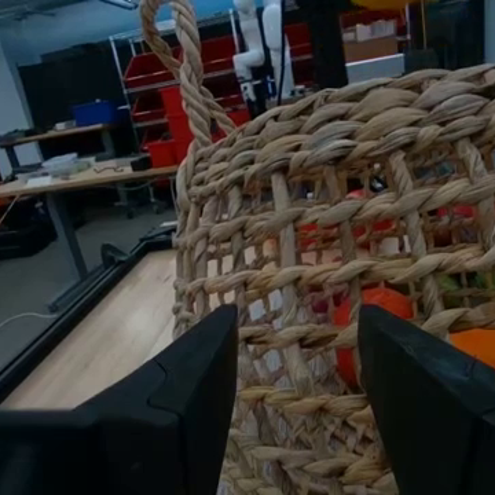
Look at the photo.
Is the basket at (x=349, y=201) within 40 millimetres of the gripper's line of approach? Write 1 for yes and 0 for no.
1
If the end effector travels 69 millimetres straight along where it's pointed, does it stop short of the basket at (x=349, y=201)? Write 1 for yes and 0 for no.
0
